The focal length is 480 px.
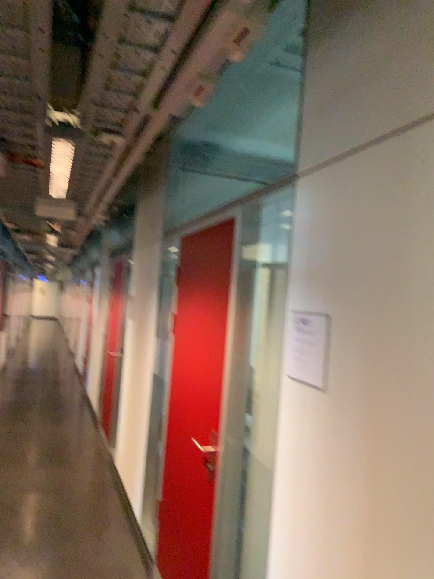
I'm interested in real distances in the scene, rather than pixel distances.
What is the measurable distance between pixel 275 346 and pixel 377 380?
86cm

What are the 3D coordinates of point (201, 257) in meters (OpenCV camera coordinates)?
(-0.08, -0.14, 2.68)

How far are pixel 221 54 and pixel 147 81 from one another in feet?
0.92

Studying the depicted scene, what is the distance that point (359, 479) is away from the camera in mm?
1193

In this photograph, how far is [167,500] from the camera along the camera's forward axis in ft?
10.1

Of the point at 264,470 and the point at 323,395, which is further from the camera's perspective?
the point at 264,470

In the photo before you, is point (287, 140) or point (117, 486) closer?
point (287, 140)

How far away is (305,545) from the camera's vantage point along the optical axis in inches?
57.5

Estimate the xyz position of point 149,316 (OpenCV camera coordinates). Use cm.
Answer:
(-58, 29, 415)

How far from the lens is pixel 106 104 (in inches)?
58.6

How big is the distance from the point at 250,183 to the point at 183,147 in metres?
1.02

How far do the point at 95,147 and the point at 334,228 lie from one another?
1.02 m

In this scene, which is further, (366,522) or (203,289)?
(203,289)

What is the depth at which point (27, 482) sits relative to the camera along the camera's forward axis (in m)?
4.26

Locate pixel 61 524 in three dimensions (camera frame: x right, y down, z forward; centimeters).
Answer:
(-115, 179, 357)

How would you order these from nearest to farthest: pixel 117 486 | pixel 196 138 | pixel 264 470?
pixel 264 470 < pixel 196 138 < pixel 117 486

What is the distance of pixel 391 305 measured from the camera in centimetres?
112

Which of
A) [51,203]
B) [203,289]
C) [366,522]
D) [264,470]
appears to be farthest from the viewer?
[51,203]

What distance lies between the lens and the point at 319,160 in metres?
1.56

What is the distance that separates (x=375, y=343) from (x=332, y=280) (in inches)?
11.3

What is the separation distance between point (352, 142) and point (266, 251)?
737mm

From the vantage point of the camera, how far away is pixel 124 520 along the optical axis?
147 inches

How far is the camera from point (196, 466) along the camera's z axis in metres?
2.50
